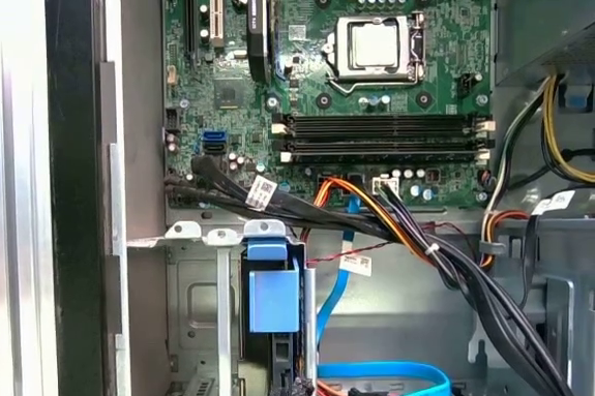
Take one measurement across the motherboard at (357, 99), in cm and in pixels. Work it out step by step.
Actual size ~ 24.1 cm
Edge pixels: (166, 99), (488, 99)
Apparent size = 488 - 166 = 322 px
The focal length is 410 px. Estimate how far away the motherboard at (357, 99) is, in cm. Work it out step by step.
Depth = focal length * actual size / apparent size = 410 * 24.1 / 322 = 30.7 cm
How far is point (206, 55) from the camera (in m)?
0.302
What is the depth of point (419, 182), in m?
0.304
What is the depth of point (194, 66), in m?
0.306
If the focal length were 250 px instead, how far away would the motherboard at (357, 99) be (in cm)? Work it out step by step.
Depth = focal length * actual size / apparent size = 250 * 24.1 / 322 = 18.7 cm
